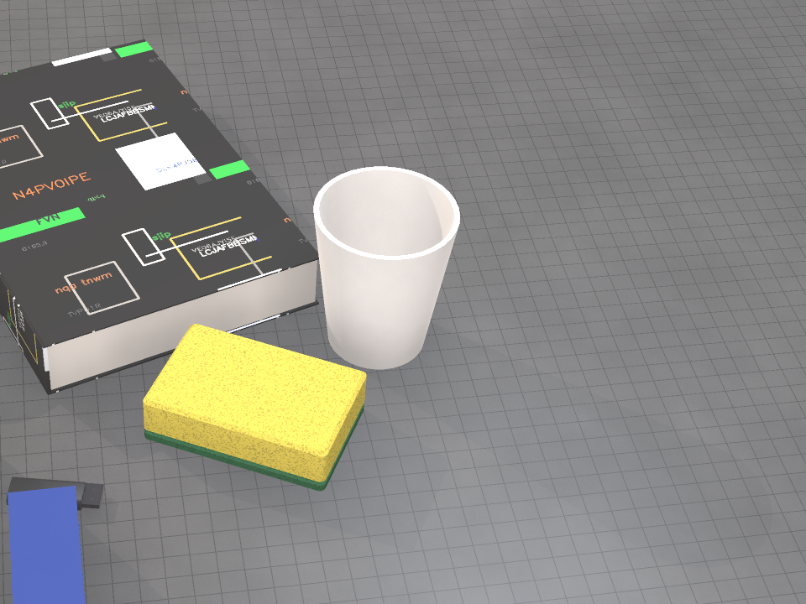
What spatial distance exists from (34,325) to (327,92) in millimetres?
317

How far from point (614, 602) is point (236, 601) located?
0.605 feet

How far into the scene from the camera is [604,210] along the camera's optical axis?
1040mm

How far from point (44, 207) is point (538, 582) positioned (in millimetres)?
357

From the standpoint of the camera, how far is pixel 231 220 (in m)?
0.95

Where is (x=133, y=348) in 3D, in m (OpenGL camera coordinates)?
(-0.147, -0.025, -0.901)

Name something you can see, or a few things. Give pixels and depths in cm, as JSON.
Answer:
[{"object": "sponge", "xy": [255, 406], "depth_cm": 85.1}]

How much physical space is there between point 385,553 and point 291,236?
0.684 ft

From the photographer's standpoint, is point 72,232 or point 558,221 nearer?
point 72,232

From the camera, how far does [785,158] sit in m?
1.10

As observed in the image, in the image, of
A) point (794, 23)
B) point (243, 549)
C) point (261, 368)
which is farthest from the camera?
point (794, 23)

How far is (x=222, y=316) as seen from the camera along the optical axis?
36.31 inches

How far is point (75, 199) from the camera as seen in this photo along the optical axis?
953 millimetres

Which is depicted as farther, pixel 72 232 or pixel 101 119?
pixel 101 119

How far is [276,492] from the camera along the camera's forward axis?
33.37 inches

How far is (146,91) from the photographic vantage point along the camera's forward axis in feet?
3.40

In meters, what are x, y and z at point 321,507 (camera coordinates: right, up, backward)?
(-0.042, -0.105, -0.843)

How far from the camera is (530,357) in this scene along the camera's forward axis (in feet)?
3.07
